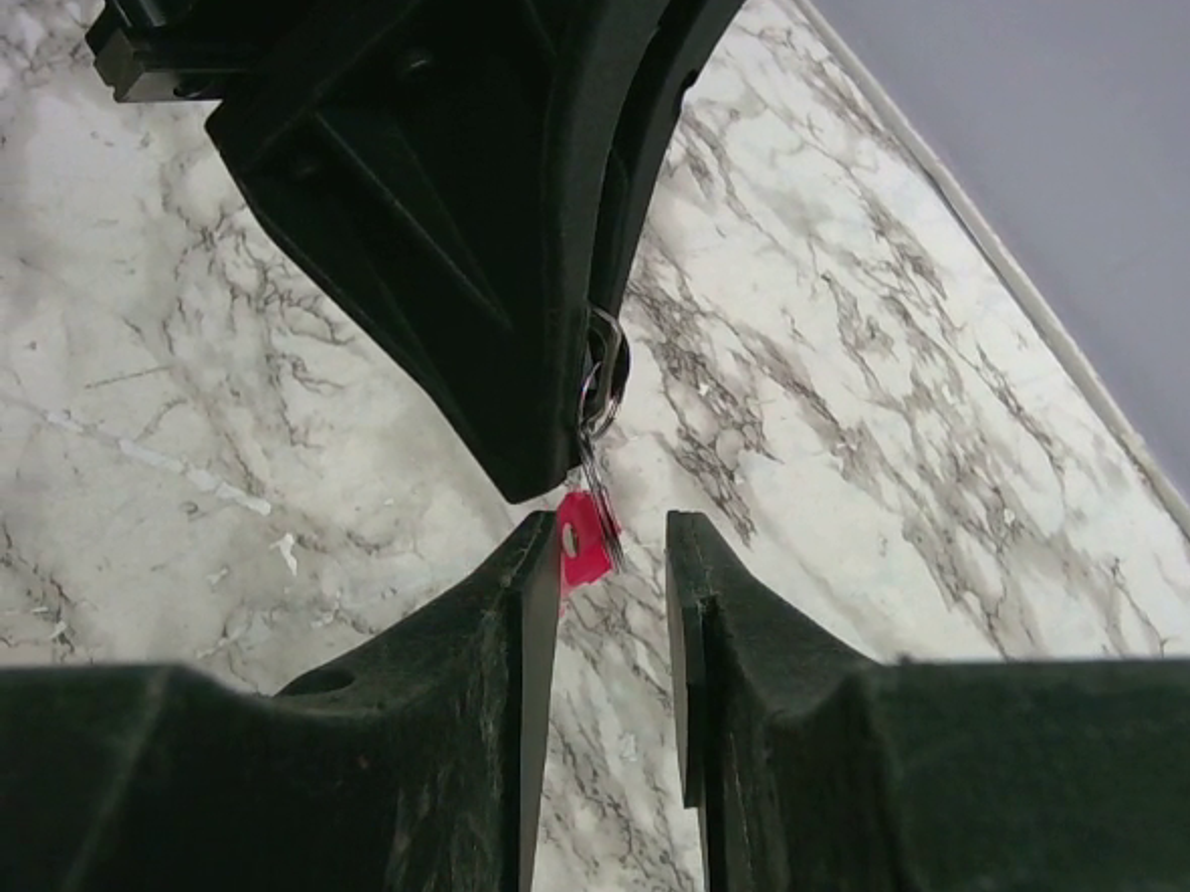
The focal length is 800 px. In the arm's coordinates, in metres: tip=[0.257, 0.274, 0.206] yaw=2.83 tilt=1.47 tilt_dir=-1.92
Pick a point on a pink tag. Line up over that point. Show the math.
Pink tag: pixel (585, 555)
Where the gripper would land: (574, 571)
Error right in the picture ~ 0.002 m
Error up in the picture ~ 0.004 m
Picture right, in the arm's axes = (cos(yaw), sin(yaw)) = (cos(2.83), sin(2.83)) = (-0.952, 0.307)
Picture up, in the arm's axes = (-sin(yaw), cos(yaw)) = (-0.307, -0.952)
Move = error right * picture right + error up * picture up = 0.002 * (-0.952, 0.307) + 0.004 * (-0.307, -0.952) = (-0.003, -0.003) m
New position = tip + move = (0.257, 0.274) + (-0.003, -0.003) = (0.254, 0.271) m
Length of the move = sqrt((-0.003)**2 + (-0.003)**2) = 0.004 m
Lined up to begin with (within 0.02 m)? 0.004 < 0.02, so yes
